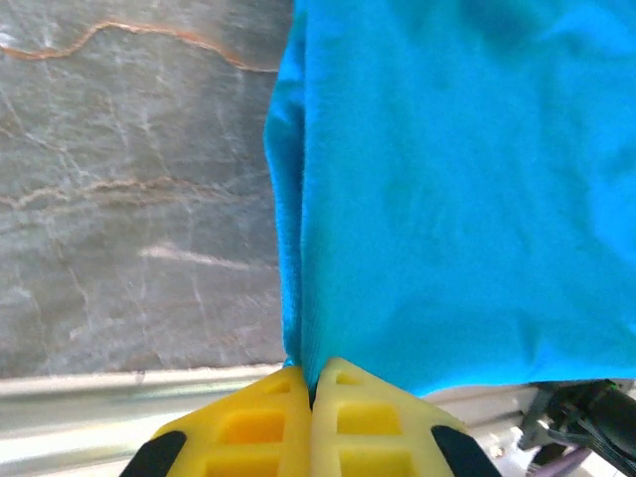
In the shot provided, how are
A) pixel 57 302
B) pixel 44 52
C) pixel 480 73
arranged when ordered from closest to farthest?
1. pixel 44 52
2. pixel 57 302
3. pixel 480 73

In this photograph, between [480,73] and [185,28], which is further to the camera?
[480,73]

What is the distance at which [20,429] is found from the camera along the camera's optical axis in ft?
0.400

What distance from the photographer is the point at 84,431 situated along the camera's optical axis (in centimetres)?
13.2

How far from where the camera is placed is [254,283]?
0.146 meters

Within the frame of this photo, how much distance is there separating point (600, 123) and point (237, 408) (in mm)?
199

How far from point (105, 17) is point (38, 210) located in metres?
0.053

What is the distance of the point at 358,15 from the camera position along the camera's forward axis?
0.389 feet

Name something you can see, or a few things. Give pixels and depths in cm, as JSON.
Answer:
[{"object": "rail", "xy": [89, 384], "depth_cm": 12.9}]

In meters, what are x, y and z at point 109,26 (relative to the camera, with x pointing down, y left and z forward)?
(-0.053, 0.051, 0.097)

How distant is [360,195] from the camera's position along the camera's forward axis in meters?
0.135

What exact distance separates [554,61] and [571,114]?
0.027 m

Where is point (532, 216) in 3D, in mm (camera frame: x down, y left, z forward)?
(-11, -100, 178)

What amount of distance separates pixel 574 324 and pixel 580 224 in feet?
0.164

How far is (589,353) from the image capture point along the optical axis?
194 millimetres

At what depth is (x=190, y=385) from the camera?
0.487ft

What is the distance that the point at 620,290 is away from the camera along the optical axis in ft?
0.674

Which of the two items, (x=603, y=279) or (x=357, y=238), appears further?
(x=603, y=279)
